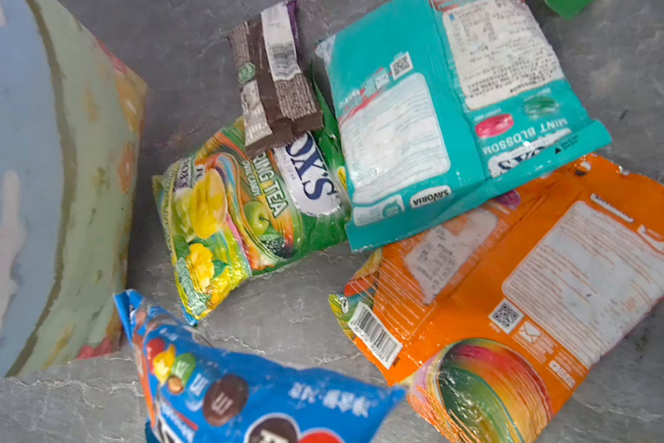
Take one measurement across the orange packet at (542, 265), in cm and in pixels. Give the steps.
Actual span ≈ 15.9 cm
Opposite edges: (410, 400), (633, 174)
Span in pixels = sqrt((633 - 410)^2 + (400 - 174)^2) = 317 px
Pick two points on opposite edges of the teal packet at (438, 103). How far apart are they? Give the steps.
Actual span ≈ 13.4 cm
Opposite edges: (390, 1), (485, 201)
Span in pixels = sqrt((485 - 390)^2 + (201 - 1)^2) = 221 px
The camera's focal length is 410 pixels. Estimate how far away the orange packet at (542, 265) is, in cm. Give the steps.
Depth = focal length * actual span / span in pixels = 410 * 15.9 / 317 = 20.6 cm
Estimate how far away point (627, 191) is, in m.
0.21
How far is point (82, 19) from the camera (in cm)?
43.6
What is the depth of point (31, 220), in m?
0.22
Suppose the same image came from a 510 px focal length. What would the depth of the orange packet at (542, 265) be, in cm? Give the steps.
Depth = focal length * actual span / span in pixels = 510 * 15.9 / 317 = 25.6 cm
